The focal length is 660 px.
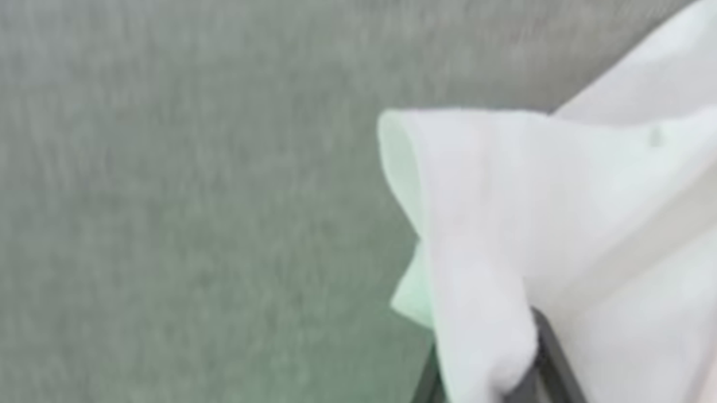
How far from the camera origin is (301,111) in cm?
12.6

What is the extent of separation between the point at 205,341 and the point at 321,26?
61mm

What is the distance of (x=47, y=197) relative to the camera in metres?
0.13

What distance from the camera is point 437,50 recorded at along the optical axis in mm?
123

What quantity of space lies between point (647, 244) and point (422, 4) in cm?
6.0

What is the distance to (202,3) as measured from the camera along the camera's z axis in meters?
0.13

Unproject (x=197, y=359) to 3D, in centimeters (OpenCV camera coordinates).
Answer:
(-2.9, 2.9, 13.0)

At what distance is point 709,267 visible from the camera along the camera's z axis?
0.370ft

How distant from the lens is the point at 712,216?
113mm

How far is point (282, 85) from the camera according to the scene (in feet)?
0.42

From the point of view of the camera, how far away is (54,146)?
0.431 feet

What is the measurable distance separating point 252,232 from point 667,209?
0.08 metres

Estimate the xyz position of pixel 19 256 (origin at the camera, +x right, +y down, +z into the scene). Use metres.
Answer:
(-0.060, 0.010, 0.133)

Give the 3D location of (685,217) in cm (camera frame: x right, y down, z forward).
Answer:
(5.9, 0.3, 11.2)

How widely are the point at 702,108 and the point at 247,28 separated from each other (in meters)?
0.08

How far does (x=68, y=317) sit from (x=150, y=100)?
0.04 meters

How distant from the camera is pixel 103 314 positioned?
132mm
